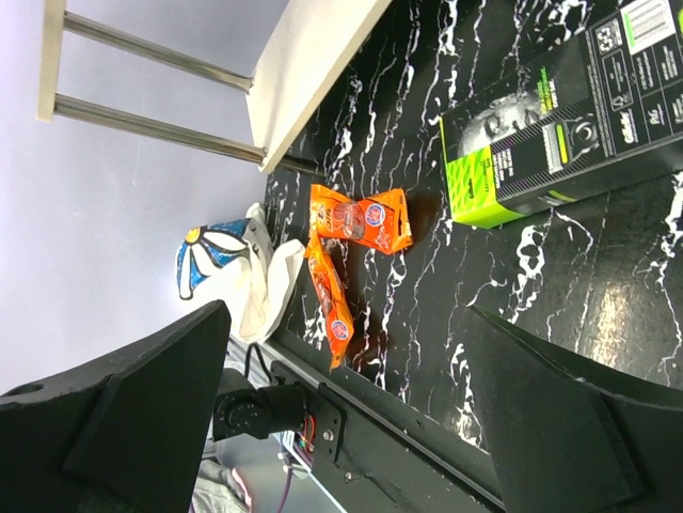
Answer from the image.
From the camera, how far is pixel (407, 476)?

It's about 43.4cm away.

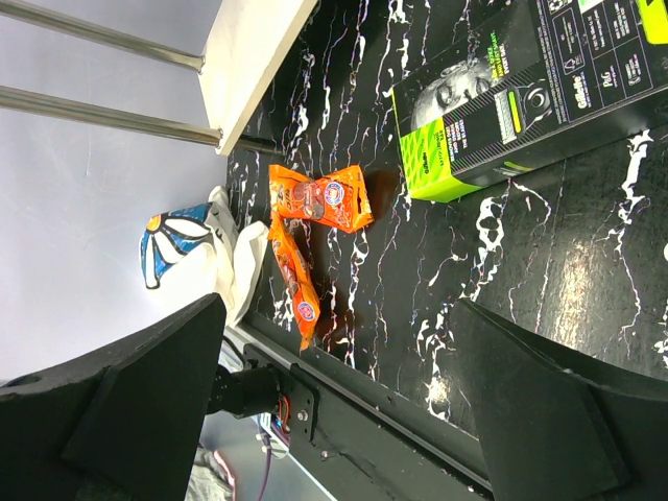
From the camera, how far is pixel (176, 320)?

It's about 11.4cm away.

